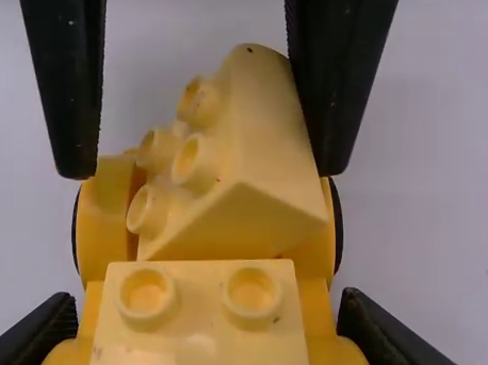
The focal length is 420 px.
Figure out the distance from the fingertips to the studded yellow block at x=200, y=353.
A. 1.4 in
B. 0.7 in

A

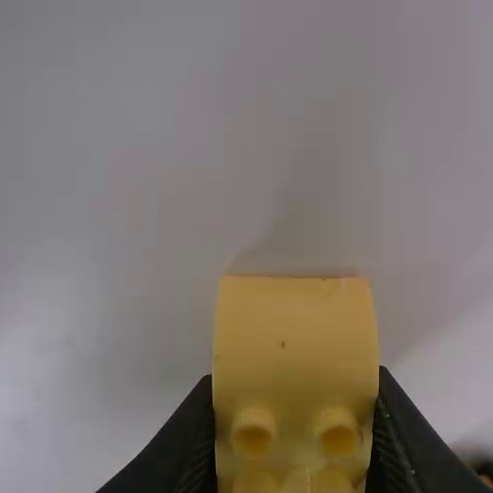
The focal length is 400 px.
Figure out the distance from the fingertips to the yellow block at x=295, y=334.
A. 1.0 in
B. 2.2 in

A

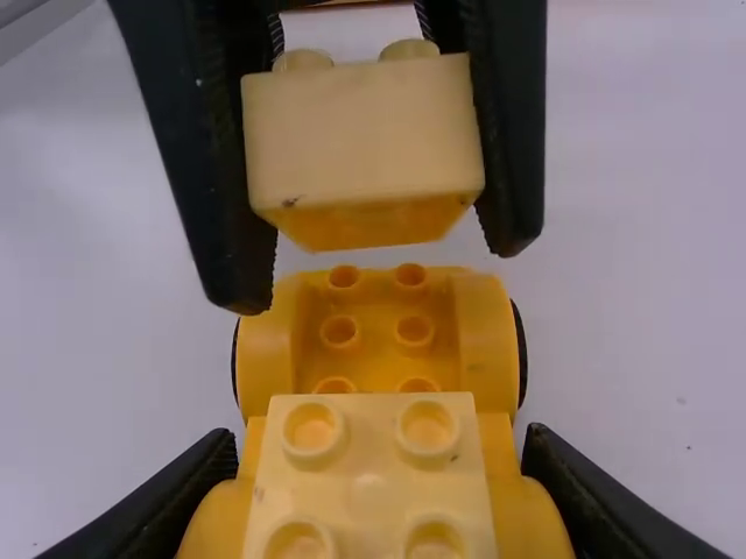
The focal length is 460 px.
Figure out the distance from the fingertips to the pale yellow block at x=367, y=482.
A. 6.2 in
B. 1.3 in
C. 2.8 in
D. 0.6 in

B

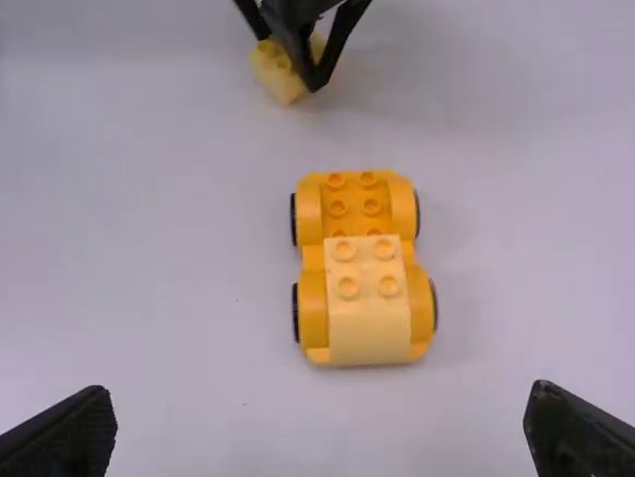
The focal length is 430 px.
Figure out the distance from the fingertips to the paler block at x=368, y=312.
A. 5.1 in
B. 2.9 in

B

